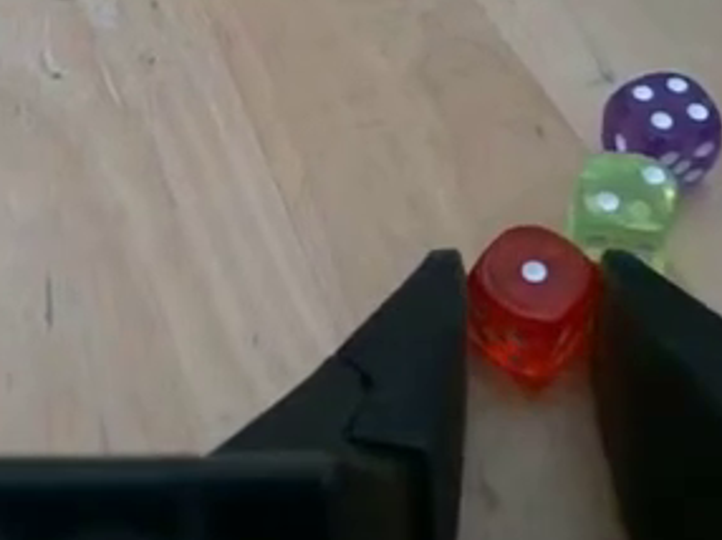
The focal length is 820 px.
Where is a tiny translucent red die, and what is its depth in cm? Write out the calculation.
Pixel: (533, 273)
Opposite edges: (492, 358), (572, 245)
Size in pixels = sqrt((572 - 492)**2 + (358 - 245)**2) = 138 px
Real size ~ 1.6 cm
Distance = focal length * real size / size in pixels = 820 * 1.6 / 138 = 9.5 cm
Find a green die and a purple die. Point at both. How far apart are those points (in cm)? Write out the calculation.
Green die: at (624, 205), depth ~ 10.8 cm
Purple die: at (662, 119), depth ~ 11.3 cm
Offset across the image ~ 1.3 cm
Depth offset = 11.3 - 10.8 = 0.5 cm
Straight-line distance = sqrt(offset across the image**2 + depth offset**2) = sqrt(1.3**2 + 0.5**2) = 1.4 cm
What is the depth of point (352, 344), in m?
0.08
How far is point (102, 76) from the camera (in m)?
0.12
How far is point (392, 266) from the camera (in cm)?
10.9
